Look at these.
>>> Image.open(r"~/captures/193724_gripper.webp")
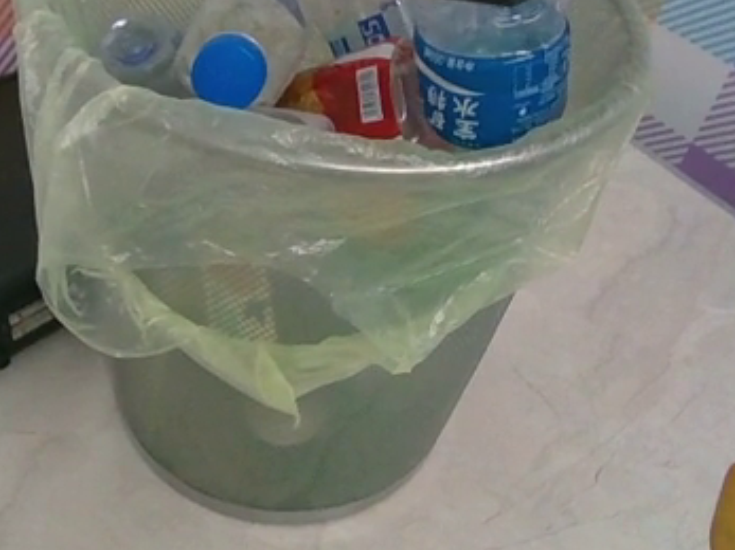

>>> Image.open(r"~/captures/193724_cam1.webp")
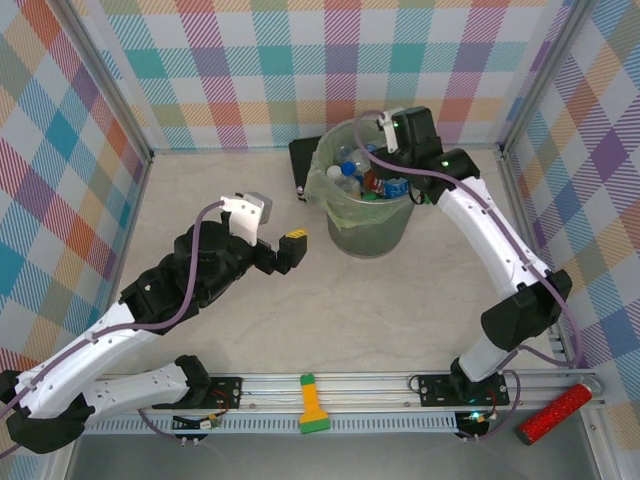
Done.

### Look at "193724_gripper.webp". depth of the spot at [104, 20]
About 15.0 in.

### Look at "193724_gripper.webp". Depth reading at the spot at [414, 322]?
About 12.2 in.

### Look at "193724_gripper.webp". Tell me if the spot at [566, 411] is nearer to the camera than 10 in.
No.

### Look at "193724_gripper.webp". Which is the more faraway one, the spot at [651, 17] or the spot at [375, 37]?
The spot at [651, 17].

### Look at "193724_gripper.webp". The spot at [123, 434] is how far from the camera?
About 19.6 in.

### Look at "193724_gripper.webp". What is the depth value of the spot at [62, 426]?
About 19.4 in.

